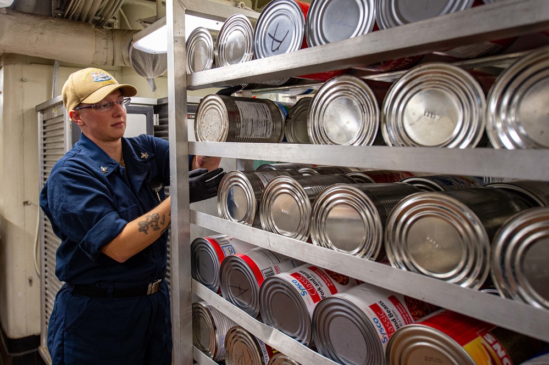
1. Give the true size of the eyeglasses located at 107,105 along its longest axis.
Roughly 0.5 ft.
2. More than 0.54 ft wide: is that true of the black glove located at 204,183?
No.
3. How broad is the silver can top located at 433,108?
Looks like 0.6 ft.
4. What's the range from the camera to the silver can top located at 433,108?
3.0 ft, roughly.
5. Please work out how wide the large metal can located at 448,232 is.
Looks like 0.5 ft.
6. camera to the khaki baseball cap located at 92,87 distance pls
Maybe 5.1 ft.
